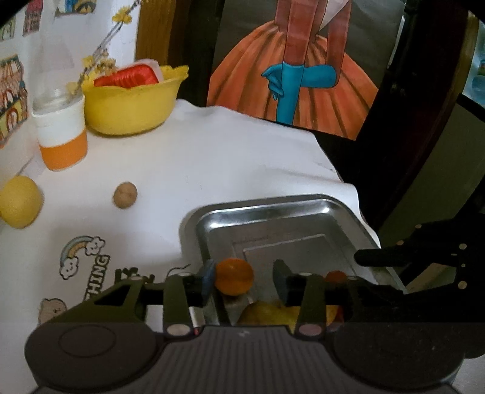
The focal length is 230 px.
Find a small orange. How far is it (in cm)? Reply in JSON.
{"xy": [235, 275], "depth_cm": 17.2}
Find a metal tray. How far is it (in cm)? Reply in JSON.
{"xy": [317, 235], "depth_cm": 25.2}
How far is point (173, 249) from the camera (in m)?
0.21
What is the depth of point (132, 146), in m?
0.32
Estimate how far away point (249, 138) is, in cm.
40.7
